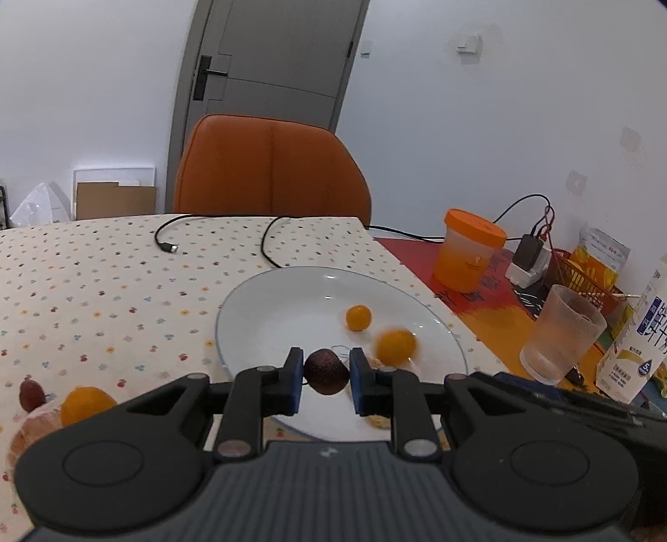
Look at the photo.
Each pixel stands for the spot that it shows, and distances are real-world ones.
Point <256, 12> and point <181, 52> sit about 42.2 centimeters from each other.
Ranking point <423, 379> and point <232, 254> by depth, the farther comes out as point <232, 254>.
Between point <275, 261> and point <256, 12>, the object deeper in the scene is point <256, 12>.
Between point <79, 254> and point <418, 429>, the greater distance from the camera belongs to point <79, 254>.
